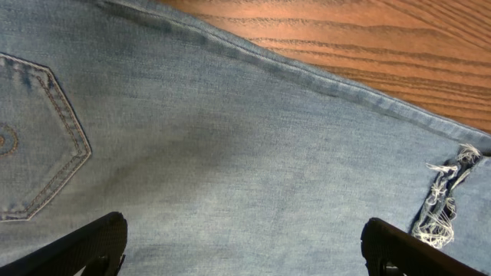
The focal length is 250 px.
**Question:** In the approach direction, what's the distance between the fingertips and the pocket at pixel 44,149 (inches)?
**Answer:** 3.4

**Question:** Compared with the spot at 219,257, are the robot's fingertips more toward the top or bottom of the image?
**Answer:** top

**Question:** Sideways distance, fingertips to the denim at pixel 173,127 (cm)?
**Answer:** left by 5.6

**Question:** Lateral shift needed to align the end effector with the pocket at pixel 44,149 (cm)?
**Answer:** left by 14.6

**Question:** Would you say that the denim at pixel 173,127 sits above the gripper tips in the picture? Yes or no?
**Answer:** yes

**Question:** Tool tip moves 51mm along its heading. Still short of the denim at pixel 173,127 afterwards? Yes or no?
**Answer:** yes

